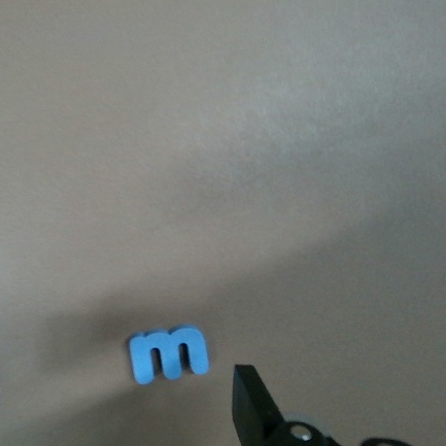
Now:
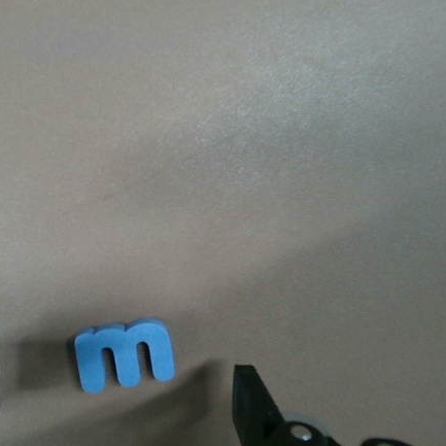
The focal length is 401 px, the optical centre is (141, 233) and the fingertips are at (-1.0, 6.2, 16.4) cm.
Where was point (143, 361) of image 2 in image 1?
[183, 358]
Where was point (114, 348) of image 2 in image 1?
[161, 348]
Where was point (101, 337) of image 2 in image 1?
[150, 339]
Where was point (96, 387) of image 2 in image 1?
[146, 380]
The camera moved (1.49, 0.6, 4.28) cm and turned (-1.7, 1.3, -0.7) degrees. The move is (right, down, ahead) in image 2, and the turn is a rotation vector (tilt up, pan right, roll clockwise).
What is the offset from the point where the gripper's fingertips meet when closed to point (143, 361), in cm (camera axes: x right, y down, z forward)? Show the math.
Same point in image 1: (183, 358)
Lens distortion: small
Without the rotation = (183, 358) rotated by (1.7, -1.3, 0.7) degrees = (172, 345)
Shift in x = 172 - 143 = 29 px
Pixels from centre = 172 - 141 = 31 px
Depth = (focal length * move right - pixels from centre * move ahead) / shift = (401 * 1.49 - 31 * 4.28) / 29 = (597.49 - 132.68) / 29 = 464.81 / 29 = 16.0 cm
Right of the camera = (x - centre x) * depth / focal length = (143 - 141) * 16.0 / 401 = 0.1 cm
Down from the camera = (y - centre y) * depth / focal length = (361 - 233) * 16.0 / 401 = 5.1 cm
From the fingertips = (right, down, depth) - fingertips = (0.1, 5.1, 16.0) - (-1.0, 6.2, 16.4) = (1.1, -1.1, -0.4) cm
Would the fingertips close on that exact spot? maybe
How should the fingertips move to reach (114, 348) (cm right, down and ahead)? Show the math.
Same point in image 1: (161, 348)
Lens distortion: small
Without the rotation = (161, 348) rotated by (1.7, -1.3, 0.7) degrees = (150, 335)
Shift in x = 150 - 114 = 36 px
Pixels from centre = 150 - 141 = 9 px
Depth = (focal length * move right - pixels from centre * move ahead) / shift = (401 * 1.49 - 9 * 4.28) / 36 = (597.49 - 38.52) / 36 = 558.97 / 36 = 15.5 cm
Right of the camera = (x - centre x) * depth / focal length = (114 - 141) * 15.5 / 401 = -1.0 cm
Down from the camera = (y - centre y) * depth / focal length = (348 - 233) * 15.5 / 401 = 4.4 cm
From the fingertips = (right, down, depth) - fingertips = (-1.0, 4.4, 15.5) - (-1.0, 6.2, 16.4) = (0.0, -1.8, -0.9) cm
Would the fingertips close on that exact spot? no
